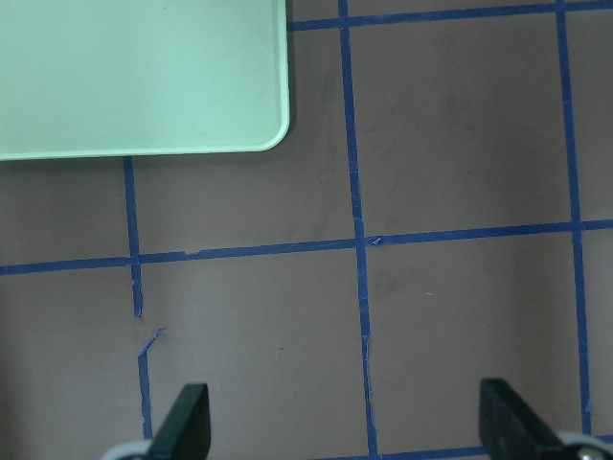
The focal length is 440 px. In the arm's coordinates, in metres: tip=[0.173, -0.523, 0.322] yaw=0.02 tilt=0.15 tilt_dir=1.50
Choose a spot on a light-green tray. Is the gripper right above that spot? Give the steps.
Light-green tray: pixel (105, 77)
Spot straight below the gripper: (318, 298)
Offset right in the image ~ -0.223 m
Offset up in the image ~ 0.243 m
Image right, in the arm's axes = (cos(yaw), sin(yaw)) = (cos(0.02), sin(0.02)) = (1.000, 0.020)
Image up, in the arm's axes = (-sin(yaw), cos(yaw)) = (-0.020, 1.000)
Move = offset right * image right + offset up * image up = -0.223 * (1.000, 0.020) + 0.243 * (-0.020, 1.000) = (-0.228, 0.239) m
Target = tip + move = (0.173, -0.523) + (-0.228, 0.239) = (-0.055, -0.284) m
Distance to move = sqrt((-0.228)**2 + 0.239**2) = 0.330 m
Lined up (within 0.02 m)? 0.330 >= 0.02, so no
